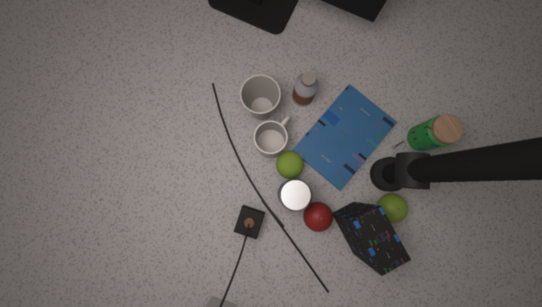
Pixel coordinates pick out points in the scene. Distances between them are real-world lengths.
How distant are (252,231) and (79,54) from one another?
632 millimetres

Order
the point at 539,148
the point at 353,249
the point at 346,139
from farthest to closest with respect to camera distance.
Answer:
1. the point at 346,139
2. the point at 353,249
3. the point at 539,148

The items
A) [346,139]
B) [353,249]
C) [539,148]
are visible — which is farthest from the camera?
[346,139]

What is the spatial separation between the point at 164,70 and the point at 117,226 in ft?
1.318

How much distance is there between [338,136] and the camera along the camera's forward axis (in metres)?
0.657

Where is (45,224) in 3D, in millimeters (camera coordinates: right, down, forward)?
(-535, 168, 644)

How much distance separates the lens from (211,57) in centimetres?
69.9

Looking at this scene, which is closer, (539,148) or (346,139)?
(539,148)

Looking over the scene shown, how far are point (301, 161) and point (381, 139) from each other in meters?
0.207

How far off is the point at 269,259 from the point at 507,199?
58.9 centimetres

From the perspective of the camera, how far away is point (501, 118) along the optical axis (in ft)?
2.220

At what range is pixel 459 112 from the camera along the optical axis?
67.9cm

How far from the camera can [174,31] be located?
70.9 cm

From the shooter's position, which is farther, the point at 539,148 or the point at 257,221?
the point at 257,221

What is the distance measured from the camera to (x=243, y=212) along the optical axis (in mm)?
610

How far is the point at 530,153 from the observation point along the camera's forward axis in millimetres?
291

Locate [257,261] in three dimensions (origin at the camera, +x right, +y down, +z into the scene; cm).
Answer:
(-3.2, 25.1, 63.2)

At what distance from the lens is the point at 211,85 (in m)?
0.689

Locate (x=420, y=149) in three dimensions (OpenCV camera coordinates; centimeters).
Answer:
(35.4, -1.0, 63.9)

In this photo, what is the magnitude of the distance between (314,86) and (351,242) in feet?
1.129

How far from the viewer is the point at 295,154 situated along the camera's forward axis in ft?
2.015

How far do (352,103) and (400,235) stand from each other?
1.091 feet
